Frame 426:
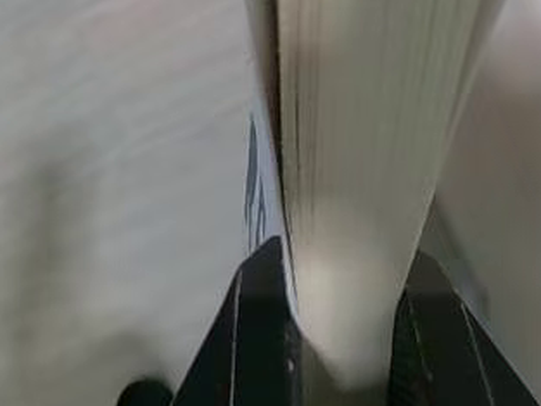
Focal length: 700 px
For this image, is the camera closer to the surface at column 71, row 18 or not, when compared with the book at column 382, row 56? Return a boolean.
False
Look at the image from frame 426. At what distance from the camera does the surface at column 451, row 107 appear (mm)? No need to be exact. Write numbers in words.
Sixty-five millimetres.
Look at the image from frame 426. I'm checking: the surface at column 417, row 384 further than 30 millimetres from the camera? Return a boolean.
True
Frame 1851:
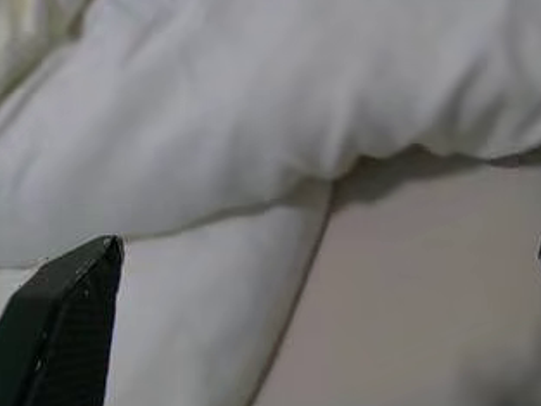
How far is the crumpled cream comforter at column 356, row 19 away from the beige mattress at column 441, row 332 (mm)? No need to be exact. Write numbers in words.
One hundred thirty-four millimetres.
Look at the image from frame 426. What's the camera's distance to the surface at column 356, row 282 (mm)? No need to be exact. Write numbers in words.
Seventy-three millimetres.
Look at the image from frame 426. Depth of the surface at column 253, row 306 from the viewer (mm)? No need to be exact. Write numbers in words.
Seventy-five millimetres.
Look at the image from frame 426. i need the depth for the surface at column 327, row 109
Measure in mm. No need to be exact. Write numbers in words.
Sixty-six millimetres.
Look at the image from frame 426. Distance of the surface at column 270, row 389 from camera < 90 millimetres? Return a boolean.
True
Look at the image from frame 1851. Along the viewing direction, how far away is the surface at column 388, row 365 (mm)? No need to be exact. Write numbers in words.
Three hundred one millimetres.
